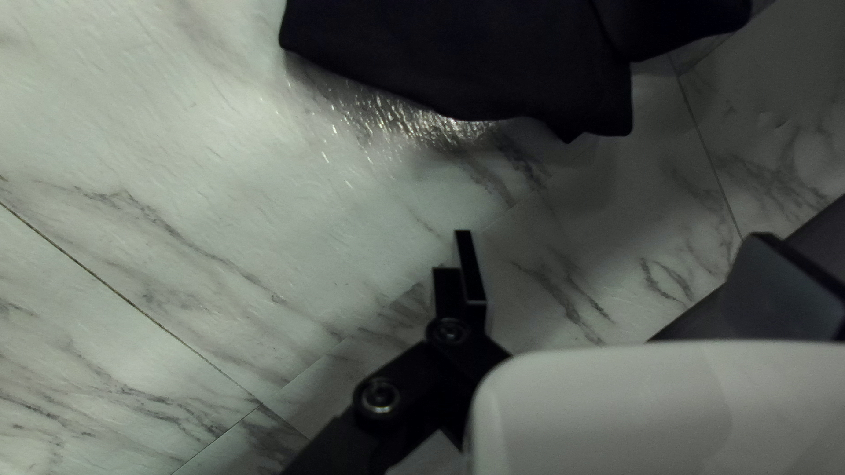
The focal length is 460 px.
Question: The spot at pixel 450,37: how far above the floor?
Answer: 44 millimetres

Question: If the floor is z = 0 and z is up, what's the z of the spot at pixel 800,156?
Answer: 0 millimetres

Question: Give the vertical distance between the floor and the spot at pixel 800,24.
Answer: 0 millimetres

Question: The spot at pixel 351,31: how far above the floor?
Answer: 31 millimetres

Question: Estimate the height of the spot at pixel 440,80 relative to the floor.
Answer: 40 millimetres

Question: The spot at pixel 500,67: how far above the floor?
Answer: 47 millimetres

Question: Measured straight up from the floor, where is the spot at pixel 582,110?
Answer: 46 millimetres

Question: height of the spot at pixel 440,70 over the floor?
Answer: 41 millimetres

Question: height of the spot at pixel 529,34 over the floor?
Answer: 49 millimetres

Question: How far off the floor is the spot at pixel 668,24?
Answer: 31 millimetres

